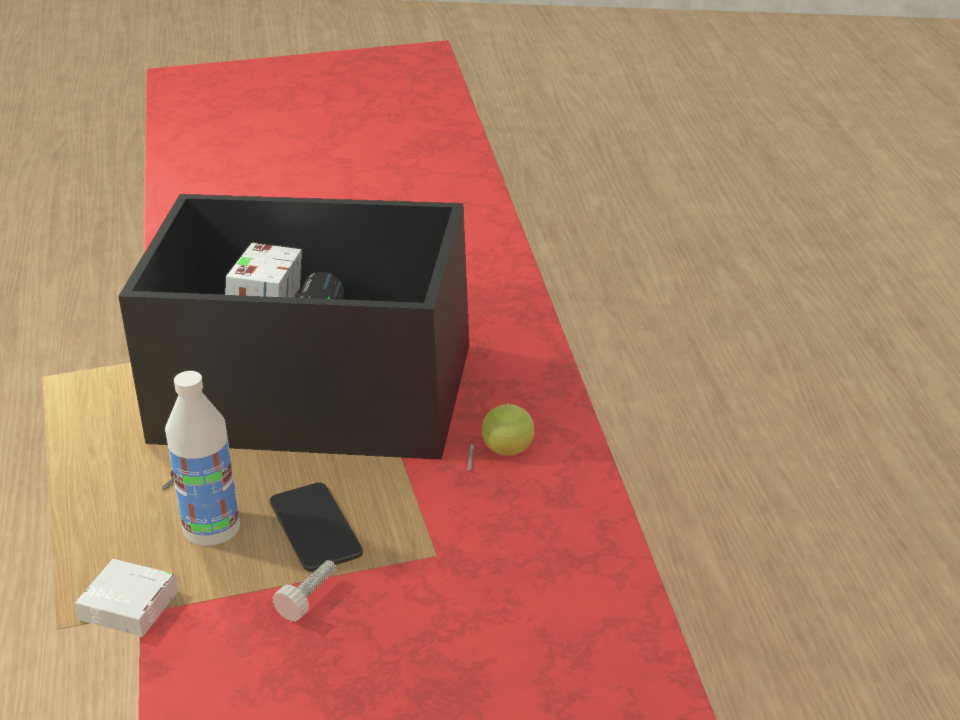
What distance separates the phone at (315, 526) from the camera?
approximately 1.88m

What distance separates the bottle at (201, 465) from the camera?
approximately 1.80m

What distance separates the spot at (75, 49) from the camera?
approximately 5.23m

